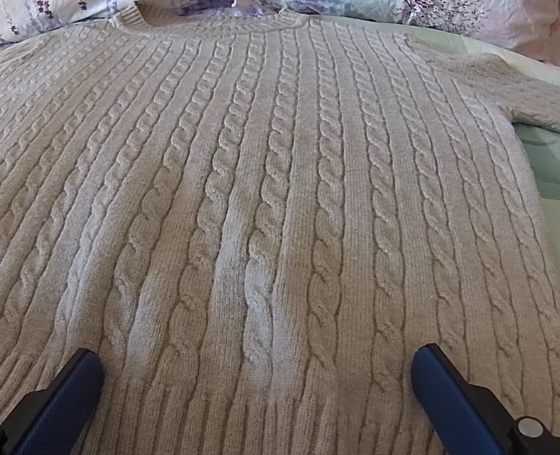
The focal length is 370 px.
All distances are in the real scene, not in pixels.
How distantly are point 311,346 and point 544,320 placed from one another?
10.1 centimetres

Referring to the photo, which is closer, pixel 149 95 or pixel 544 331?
pixel 544 331

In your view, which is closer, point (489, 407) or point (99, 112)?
point (489, 407)

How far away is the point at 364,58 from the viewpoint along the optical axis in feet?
0.904

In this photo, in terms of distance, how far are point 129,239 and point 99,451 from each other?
81mm

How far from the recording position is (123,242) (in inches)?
5.38

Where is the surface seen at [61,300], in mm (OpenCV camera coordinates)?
(-80, 26, 118)

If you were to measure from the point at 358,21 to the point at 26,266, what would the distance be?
385 mm

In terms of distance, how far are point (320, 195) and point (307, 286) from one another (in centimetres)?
4.7

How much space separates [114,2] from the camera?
362 mm

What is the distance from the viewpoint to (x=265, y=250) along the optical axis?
13.8 centimetres

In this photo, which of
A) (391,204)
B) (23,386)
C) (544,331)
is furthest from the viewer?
(391,204)

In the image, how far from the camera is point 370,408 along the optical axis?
0.332ft

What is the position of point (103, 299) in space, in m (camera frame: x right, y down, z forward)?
(-0.063, 0.025, 0.120)

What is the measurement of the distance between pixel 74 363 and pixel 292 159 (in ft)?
0.427

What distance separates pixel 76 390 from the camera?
85mm

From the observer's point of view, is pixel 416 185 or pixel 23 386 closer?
pixel 23 386

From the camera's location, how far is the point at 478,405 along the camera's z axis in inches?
2.93

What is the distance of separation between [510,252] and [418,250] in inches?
1.93

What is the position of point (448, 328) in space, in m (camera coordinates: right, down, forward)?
(0.061, 0.035, 0.121)

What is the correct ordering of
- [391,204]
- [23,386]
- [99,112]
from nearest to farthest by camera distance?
1. [23,386]
2. [391,204]
3. [99,112]

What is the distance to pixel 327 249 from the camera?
141 millimetres

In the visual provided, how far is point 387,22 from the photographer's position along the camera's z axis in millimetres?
397
